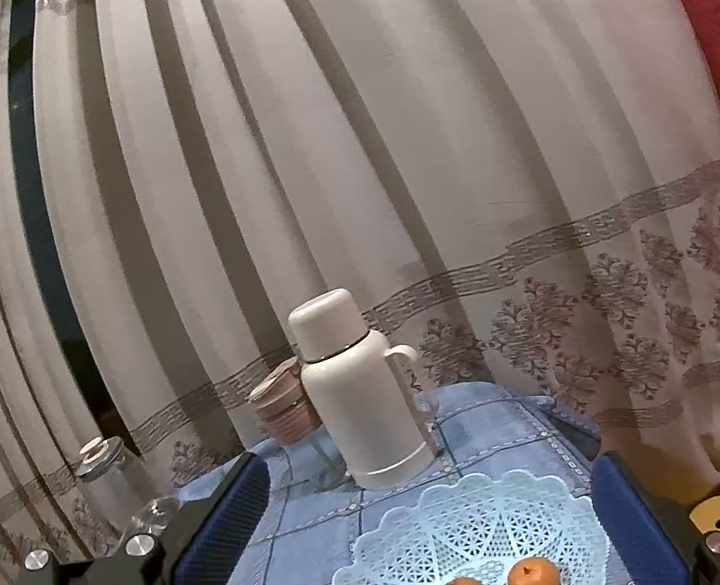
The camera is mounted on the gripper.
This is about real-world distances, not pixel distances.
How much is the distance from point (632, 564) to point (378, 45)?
0.761 meters
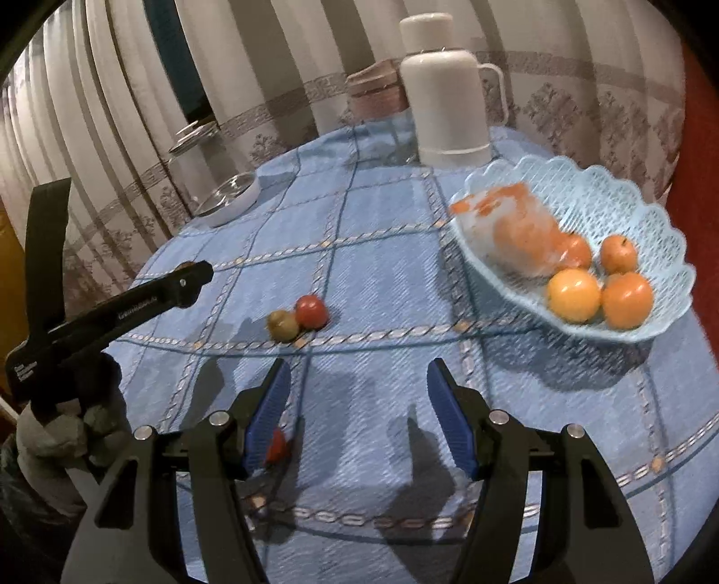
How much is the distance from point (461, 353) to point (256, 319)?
0.188 meters
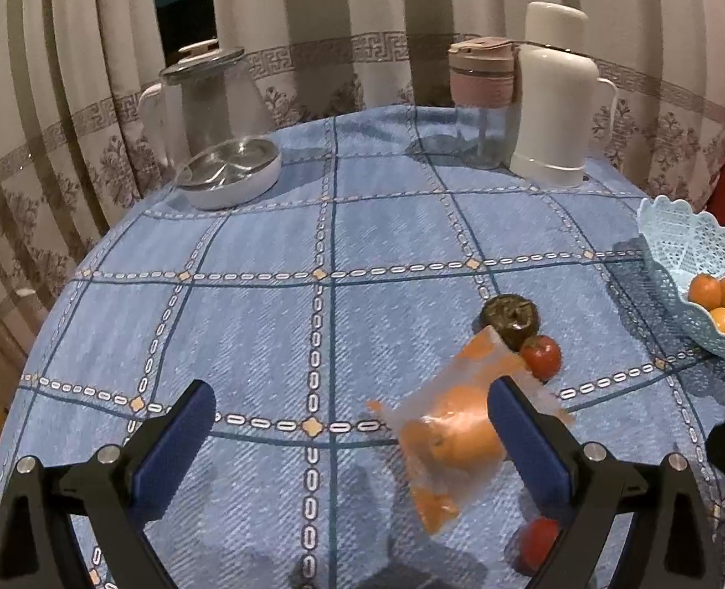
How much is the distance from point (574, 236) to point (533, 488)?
0.298 meters
